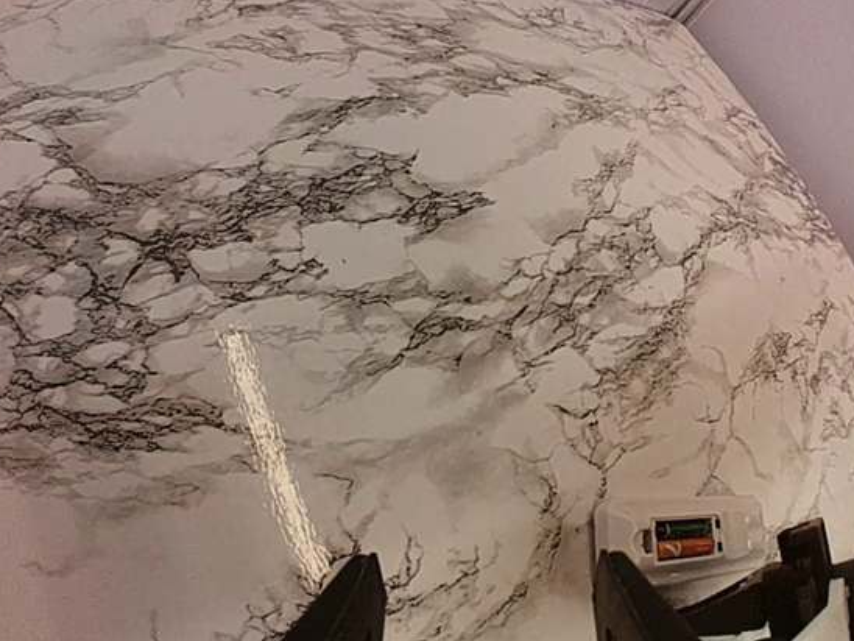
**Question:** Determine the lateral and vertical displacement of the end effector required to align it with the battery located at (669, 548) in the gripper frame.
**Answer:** 0.095 m to the right, 0.126 m down

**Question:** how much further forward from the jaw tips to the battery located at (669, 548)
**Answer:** ~0.107 m

